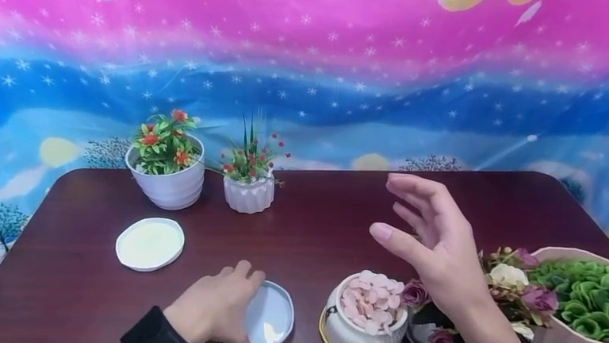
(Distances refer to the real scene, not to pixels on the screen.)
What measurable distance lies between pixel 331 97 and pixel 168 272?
1.338 feet

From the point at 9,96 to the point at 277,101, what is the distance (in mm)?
427

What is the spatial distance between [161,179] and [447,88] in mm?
517

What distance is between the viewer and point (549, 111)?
2.244ft

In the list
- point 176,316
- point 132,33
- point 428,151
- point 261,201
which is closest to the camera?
point 176,316

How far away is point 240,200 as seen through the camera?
0.632 m

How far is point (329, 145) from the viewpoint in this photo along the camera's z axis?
731mm

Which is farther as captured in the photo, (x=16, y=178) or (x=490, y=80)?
(x=490, y=80)

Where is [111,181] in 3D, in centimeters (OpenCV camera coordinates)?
(-39.9, 2.4, 73.5)

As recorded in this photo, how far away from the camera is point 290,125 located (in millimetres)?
695

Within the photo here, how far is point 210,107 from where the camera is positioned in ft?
2.177

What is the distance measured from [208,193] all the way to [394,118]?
37.7 cm

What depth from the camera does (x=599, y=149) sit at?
763mm

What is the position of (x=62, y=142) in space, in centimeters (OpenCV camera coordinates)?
(-44.5, -5.9, 64.8)

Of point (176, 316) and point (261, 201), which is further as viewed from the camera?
point (261, 201)

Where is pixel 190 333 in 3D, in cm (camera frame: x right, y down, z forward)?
(-11.4, 17.9, 36.4)

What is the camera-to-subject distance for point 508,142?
73.9cm

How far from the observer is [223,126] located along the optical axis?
2.248 ft

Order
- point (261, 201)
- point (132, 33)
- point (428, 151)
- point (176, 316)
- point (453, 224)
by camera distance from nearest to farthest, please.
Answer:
point (453, 224), point (176, 316), point (132, 33), point (261, 201), point (428, 151)

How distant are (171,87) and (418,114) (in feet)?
1.448

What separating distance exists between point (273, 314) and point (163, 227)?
0.782 ft

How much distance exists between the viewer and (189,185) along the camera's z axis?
60.7 cm

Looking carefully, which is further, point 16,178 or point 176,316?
point 16,178
